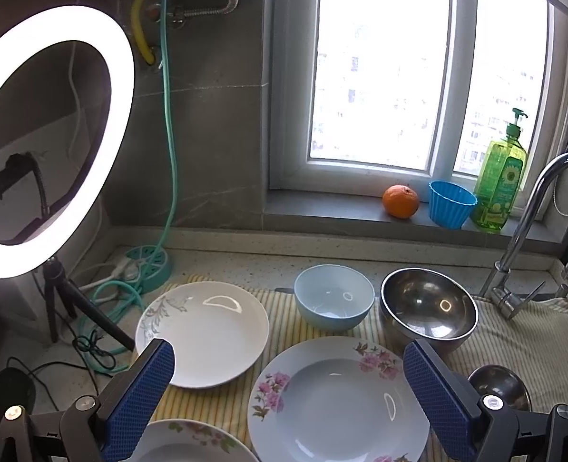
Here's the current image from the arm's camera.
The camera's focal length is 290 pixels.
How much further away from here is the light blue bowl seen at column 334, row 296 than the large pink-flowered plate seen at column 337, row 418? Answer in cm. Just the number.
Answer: 13.1
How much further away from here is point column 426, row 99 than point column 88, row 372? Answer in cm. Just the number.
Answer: 22.1
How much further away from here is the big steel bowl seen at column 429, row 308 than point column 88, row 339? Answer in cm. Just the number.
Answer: 7.4
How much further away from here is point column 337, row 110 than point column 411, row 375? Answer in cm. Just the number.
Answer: 49.3
